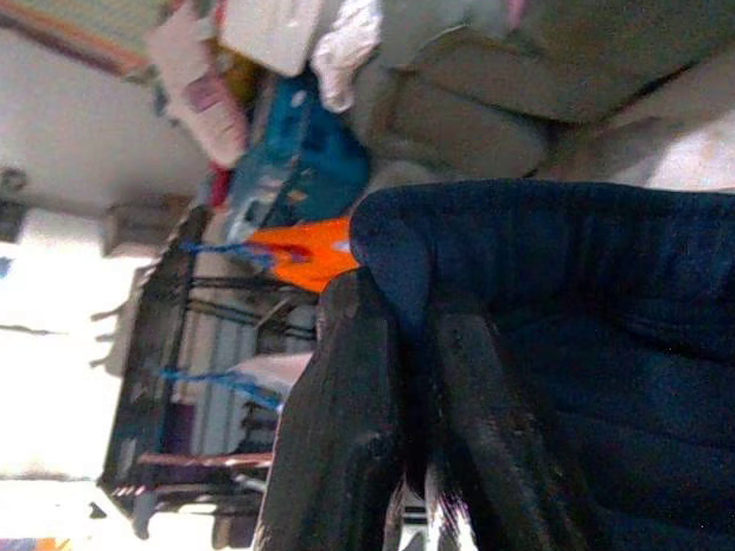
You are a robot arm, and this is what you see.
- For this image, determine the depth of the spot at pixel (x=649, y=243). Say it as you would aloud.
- Twelve centimetres
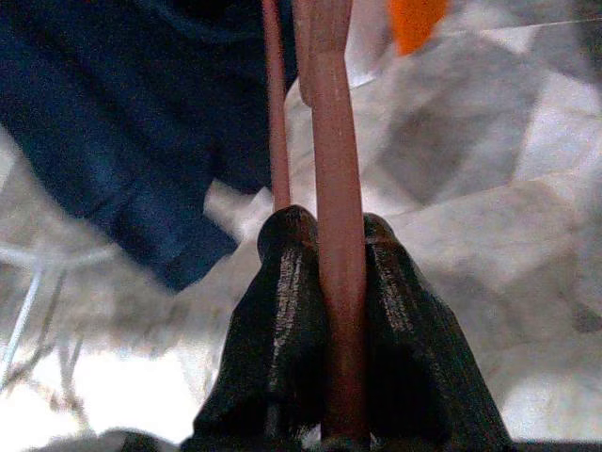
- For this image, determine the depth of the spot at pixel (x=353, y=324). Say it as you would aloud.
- Six centimetres
